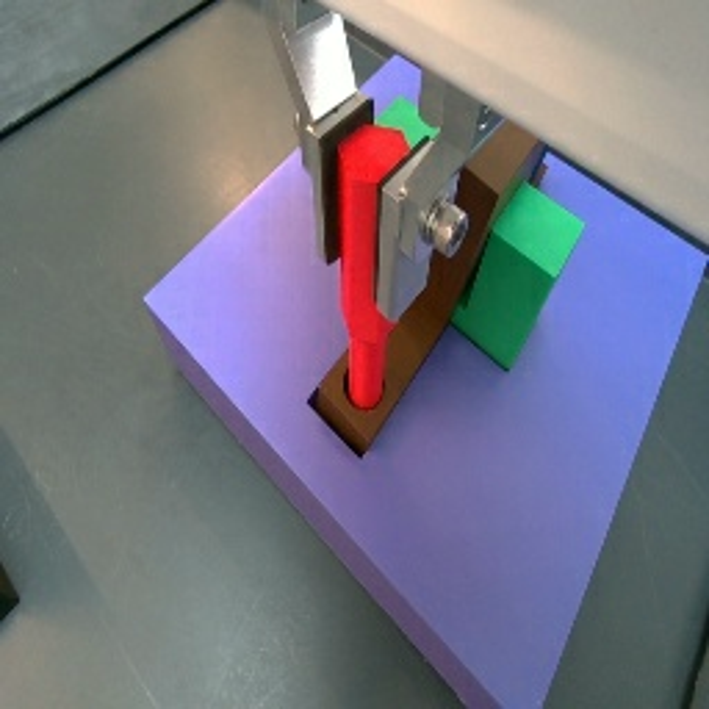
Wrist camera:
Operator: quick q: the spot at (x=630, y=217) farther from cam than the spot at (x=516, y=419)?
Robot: Yes
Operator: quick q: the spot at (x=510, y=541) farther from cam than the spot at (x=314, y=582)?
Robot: No
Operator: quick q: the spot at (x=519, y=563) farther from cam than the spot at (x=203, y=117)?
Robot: No
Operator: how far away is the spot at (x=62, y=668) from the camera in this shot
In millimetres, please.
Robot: Roughly 208 mm from the viewpoint.
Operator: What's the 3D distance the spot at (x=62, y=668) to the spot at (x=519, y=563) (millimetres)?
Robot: Around 218 mm.
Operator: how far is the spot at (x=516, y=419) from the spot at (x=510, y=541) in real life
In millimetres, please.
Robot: 45 mm or so.
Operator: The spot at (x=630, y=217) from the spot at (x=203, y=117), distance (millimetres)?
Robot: My estimate is 330 mm.
